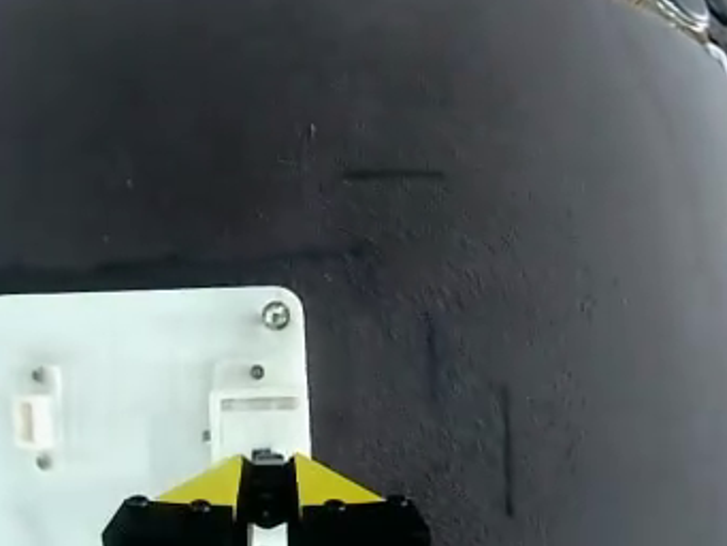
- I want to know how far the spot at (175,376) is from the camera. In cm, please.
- It's about 13.7 cm away.
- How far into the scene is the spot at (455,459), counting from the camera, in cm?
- 16.2 cm.
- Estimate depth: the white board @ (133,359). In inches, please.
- 5.3 in or so.
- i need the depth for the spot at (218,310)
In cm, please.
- Approximately 14.6 cm.
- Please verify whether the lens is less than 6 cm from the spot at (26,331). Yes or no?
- No.
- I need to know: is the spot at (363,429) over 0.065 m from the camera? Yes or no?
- Yes.
